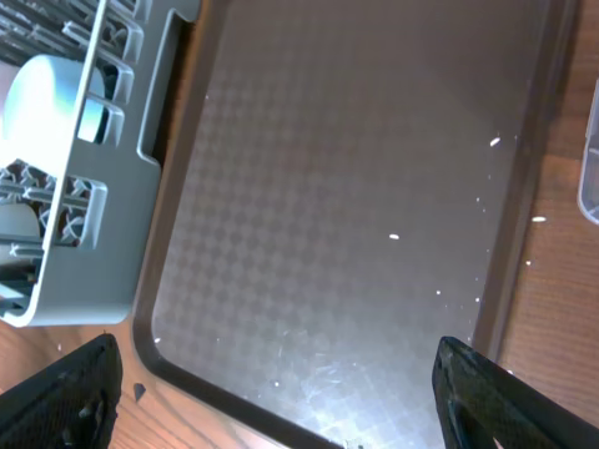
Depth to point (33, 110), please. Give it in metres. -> 0.341 metres.
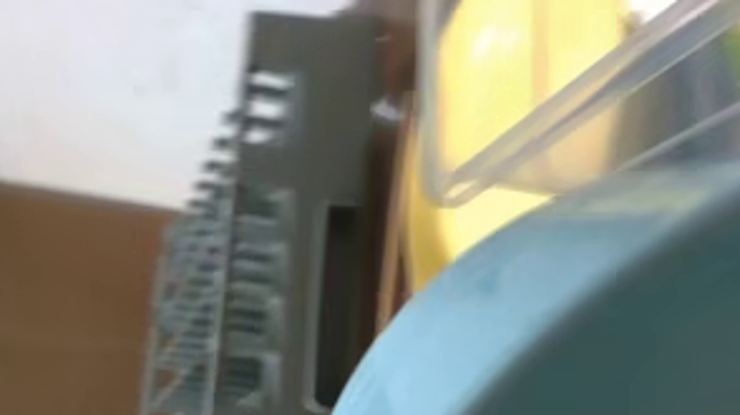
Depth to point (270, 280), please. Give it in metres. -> 0.560 metres.
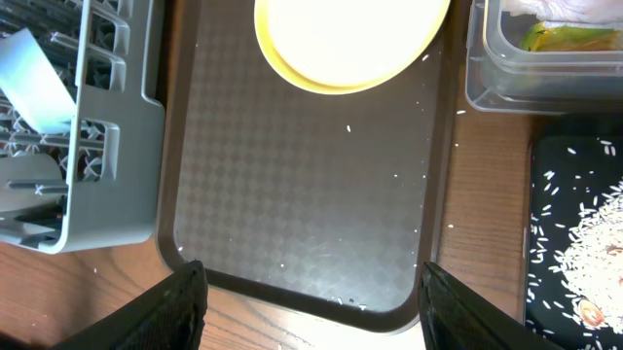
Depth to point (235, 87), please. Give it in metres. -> 0.350 metres.
